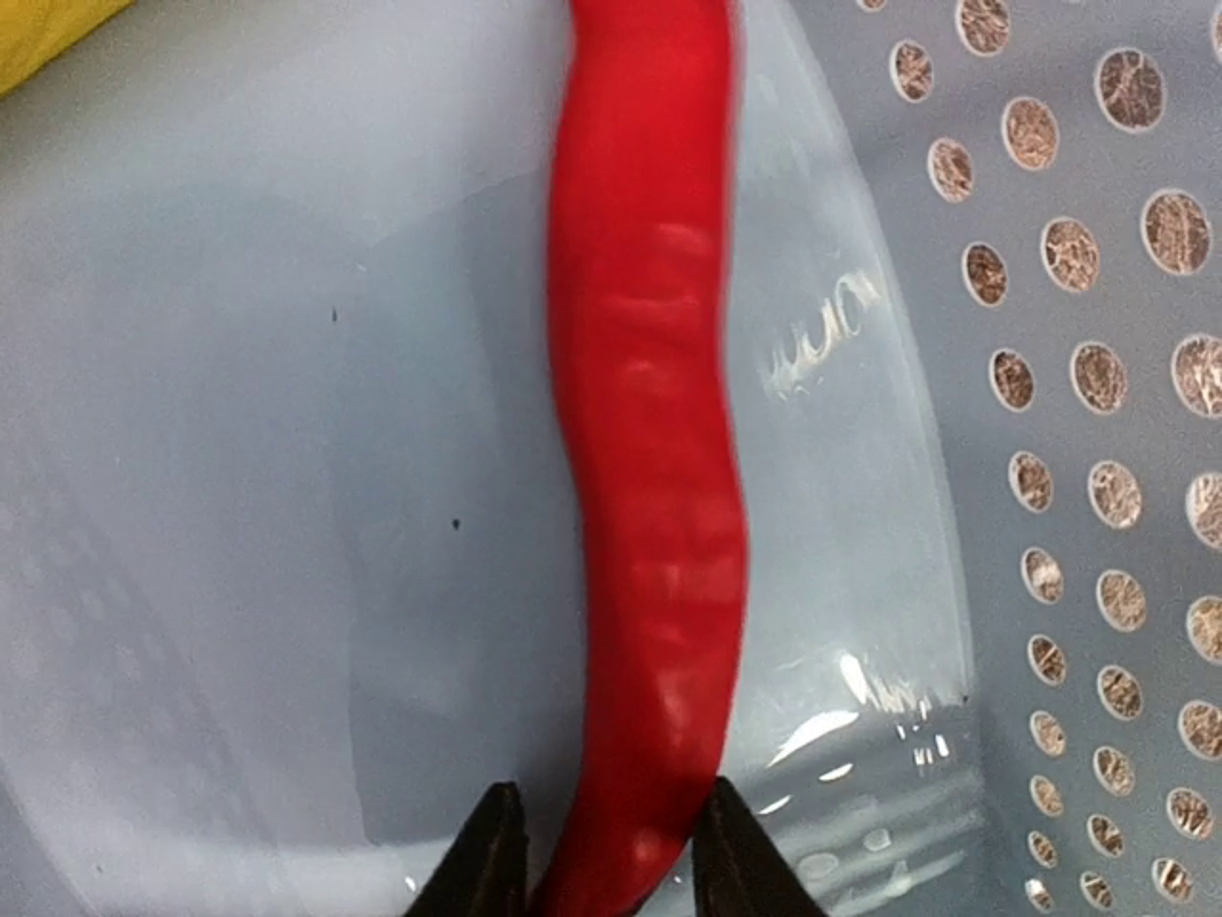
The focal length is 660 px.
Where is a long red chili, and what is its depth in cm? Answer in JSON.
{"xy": [638, 234], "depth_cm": 7.9}
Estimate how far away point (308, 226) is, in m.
0.084
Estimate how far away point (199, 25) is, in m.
0.077
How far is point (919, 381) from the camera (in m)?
0.096
